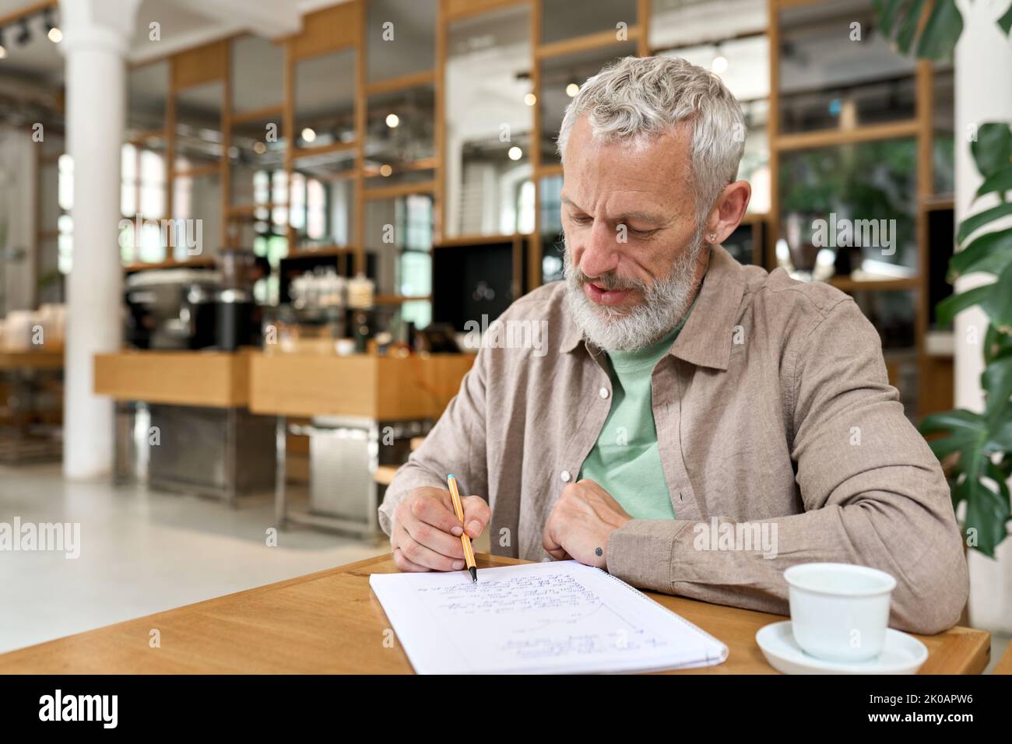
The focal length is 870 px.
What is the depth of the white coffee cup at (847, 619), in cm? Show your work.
Edges: (786, 584), (896, 584)
Actual size ≈ 9.7 cm
Apparent size = 896 − 786 = 110 px
Depth = focal length × actual size ÷ apparent size = 870 × 9.7 ÷ 110 = 76.7 cm
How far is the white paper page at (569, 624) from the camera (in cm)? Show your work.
Edges: (400, 644), (725, 644)
Actual size ≈ 32.3 cm
Apparent size = 725 − 400 = 325 px
Depth = focal length × actual size ÷ apparent size = 870 × 32.3 ÷ 325 = 86.5 cm
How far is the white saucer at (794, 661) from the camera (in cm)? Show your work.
Edges: (758, 647), (927, 648)
Actual size ≈ 15.2 cm
Apparent size = √((927 − 758)² + (648 − 647)²) = 169 px
Depth = focal length × actual size ÷ apparent size = 870 × 15.2 ÷ 169 = 78.2 cm
